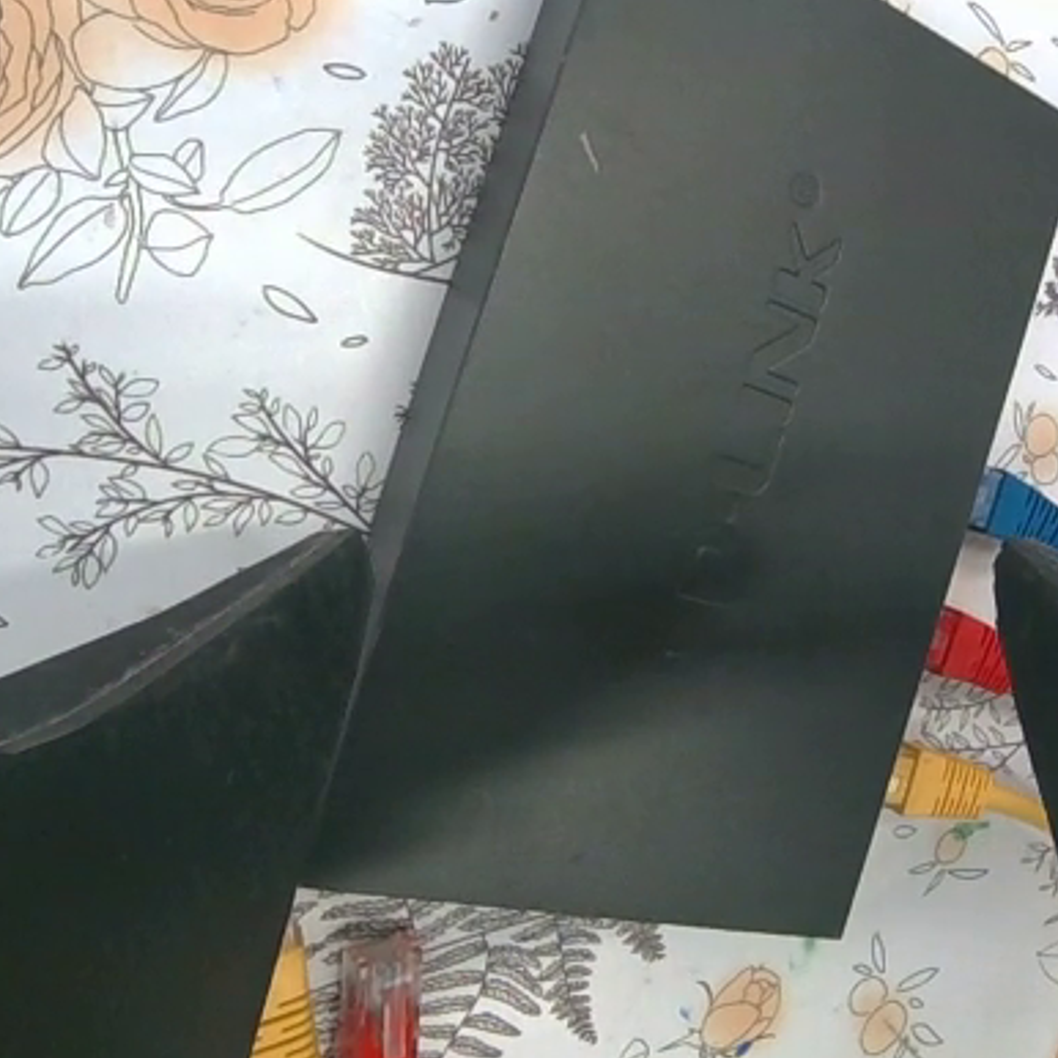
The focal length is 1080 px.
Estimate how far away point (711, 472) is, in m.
0.169
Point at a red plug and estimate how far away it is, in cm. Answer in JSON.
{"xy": [376, 979], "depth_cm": 17.9}
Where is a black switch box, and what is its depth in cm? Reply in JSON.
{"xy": [724, 349], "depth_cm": 16.7}
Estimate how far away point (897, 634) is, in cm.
19.1
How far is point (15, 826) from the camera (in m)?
0.074
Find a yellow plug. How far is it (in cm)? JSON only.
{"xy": [933, 782], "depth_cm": 21.0}
